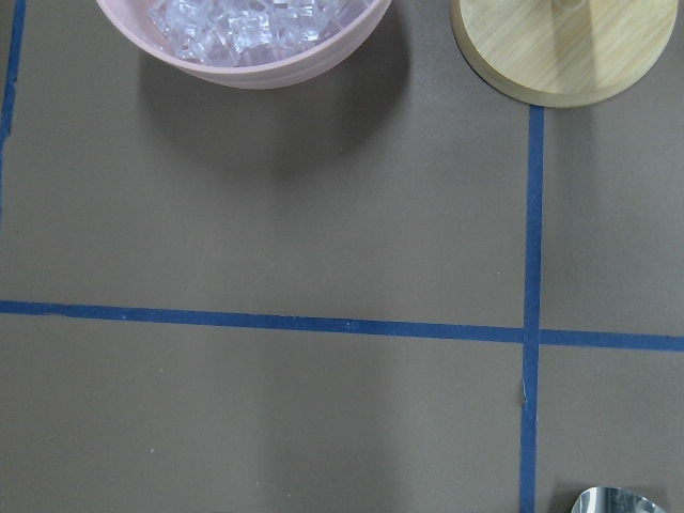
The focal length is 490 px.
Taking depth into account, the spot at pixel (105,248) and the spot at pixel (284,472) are 21.0 centimetres apart.
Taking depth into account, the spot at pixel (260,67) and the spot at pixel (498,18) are 17.9 centimetres apart.
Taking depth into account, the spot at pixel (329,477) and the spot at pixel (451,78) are 29.3 centimetres apart.
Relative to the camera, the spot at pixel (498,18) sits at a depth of 34.1 centimetres.
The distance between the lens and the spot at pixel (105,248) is 36.8 centimetres.
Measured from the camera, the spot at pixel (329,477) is 33.9 centimetres away.
